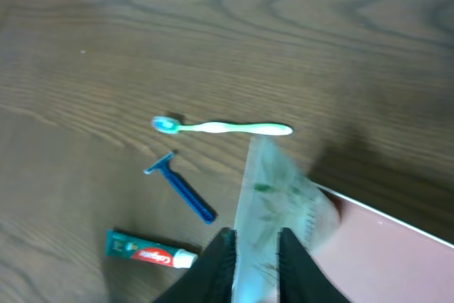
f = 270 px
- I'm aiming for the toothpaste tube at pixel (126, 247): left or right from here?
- I'm going with left.
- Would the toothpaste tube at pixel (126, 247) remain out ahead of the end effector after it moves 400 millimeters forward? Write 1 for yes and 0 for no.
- 0
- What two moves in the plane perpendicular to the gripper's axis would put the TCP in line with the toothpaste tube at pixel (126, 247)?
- It's 168 millimeters left and 191 millimeters down in the gripper's frame.
